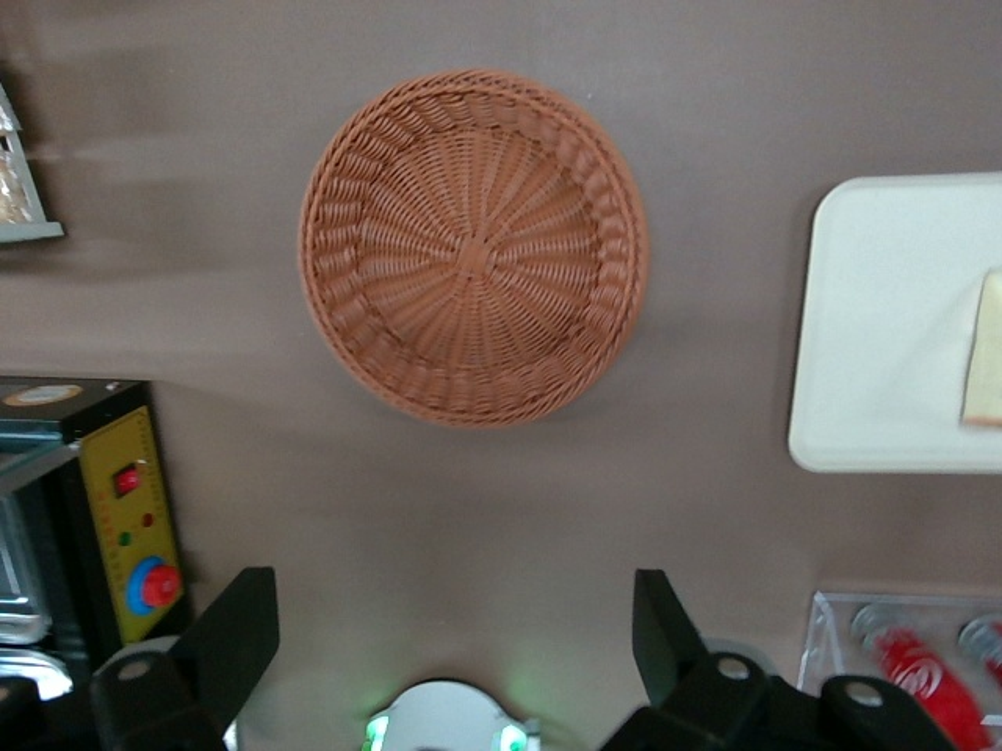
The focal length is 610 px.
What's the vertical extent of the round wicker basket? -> 6.1 centimetres
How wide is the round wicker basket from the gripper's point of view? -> 28.7 centimetres
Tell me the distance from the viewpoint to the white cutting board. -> 52.3 centimetres
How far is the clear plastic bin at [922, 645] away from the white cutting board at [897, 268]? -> 35.9 centimetres
